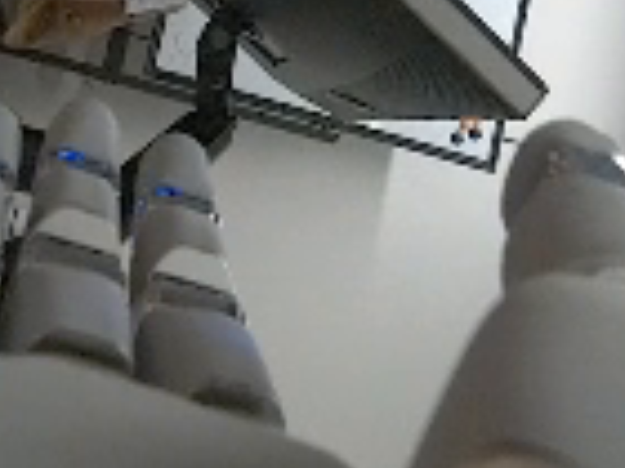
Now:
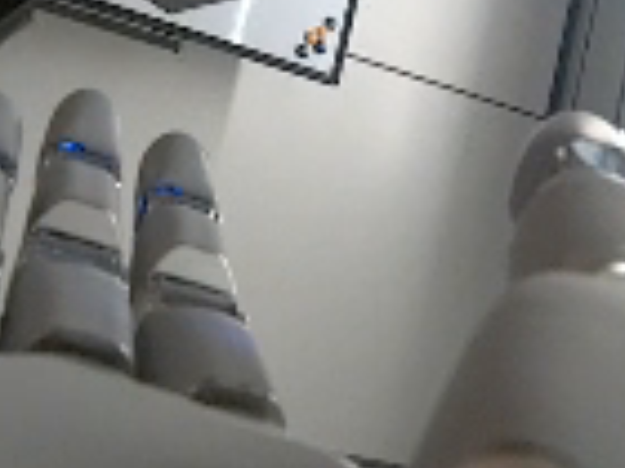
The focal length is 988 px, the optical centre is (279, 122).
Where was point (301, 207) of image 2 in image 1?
[458, 295]
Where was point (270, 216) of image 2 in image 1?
[427, 304]
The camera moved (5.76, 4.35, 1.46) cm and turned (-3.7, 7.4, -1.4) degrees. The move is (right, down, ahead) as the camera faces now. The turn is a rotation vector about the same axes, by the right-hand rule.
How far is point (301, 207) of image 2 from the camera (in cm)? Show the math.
Same point in image 1: (458, 295)
Lens distortion: small, but non-square pixels can throw off triangulation
Estimated depth ≈ 236.0 cm
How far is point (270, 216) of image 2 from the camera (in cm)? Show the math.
Same point in image 1: (427, 304)
Lens distortion: small, but non-square pixels can throw off triangulation
Estimated depth ≈ 233.6 cm
